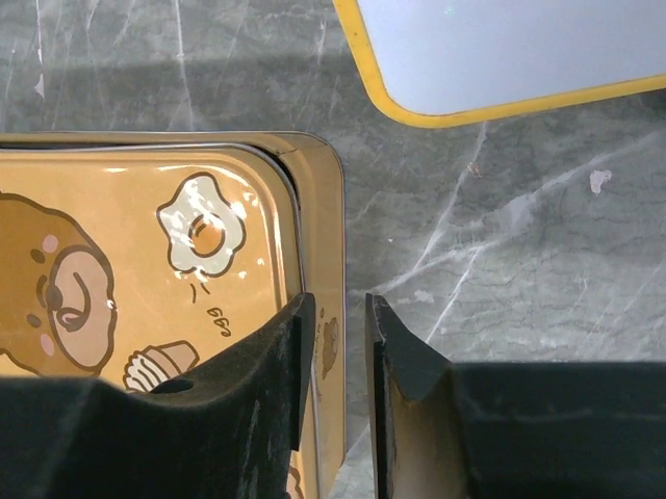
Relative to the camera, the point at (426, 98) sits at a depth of 150 mm.
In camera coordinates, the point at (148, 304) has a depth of 157 mm.
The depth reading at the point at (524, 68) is 136 mm.
